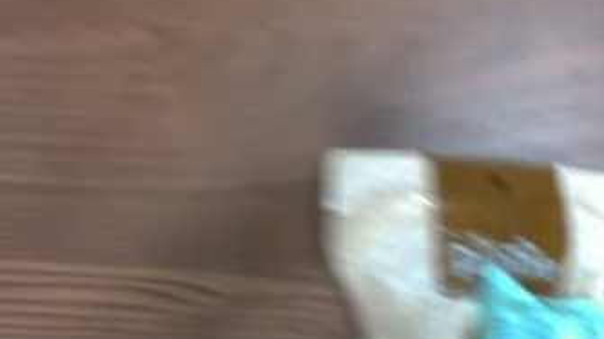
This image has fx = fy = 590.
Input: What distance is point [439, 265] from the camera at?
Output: 23.8 cm
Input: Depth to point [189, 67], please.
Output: 31.6 cm
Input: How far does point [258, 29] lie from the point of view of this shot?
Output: 31.1 cm
